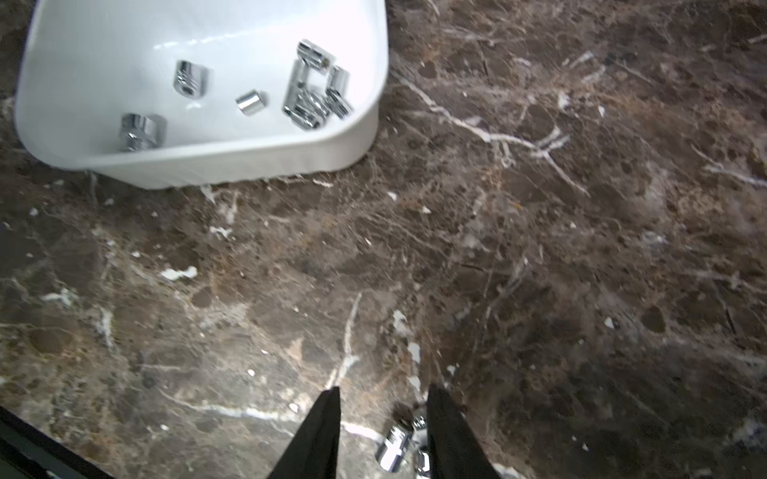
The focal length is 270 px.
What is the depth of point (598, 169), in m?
0.213
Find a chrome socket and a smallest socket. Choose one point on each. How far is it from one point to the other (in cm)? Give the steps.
Chrome socket: at (190, 74), depth ≈ 23.9 cm
Smallest socket: at (318, 58), depth ≈ 23.4 cm
Offset in the image plane ≈ 11.5 cm
Depth offset = 23.9 − 23.4 = 0.5 cm
Distance = √(offset in the image plane² + depth offset²) = √(11.5² + 0.5²) = 11.5 cm
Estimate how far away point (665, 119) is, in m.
0.217
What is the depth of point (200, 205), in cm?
22.7
